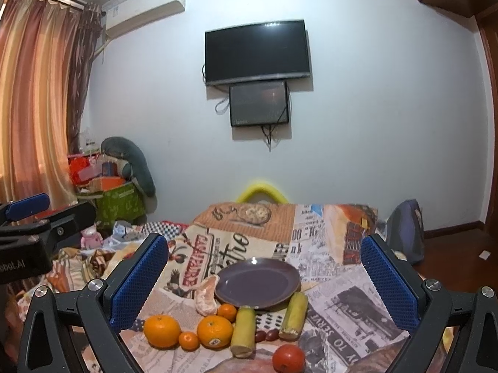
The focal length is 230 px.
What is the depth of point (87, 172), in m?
1.35
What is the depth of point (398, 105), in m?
1.40
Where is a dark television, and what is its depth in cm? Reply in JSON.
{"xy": [257, 52], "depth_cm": 141.1}
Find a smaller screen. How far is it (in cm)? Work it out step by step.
Pixel: (259, 105)
Endpoints: (230, 105), (287, 102)
Span in pixels = sqrt((287 - 230)^2 + (105 - 102)^2) = 57 px
Actual span: about 38.7 cm
Depth = focal length * actual span / span in pixels = 230 * 38.7 / 57 = 156.2 cm
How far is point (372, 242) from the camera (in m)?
0.10
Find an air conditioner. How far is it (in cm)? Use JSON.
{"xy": [144, 12], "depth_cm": 136.4}
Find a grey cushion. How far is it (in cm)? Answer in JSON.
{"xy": [138, 165], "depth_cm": 160.0}
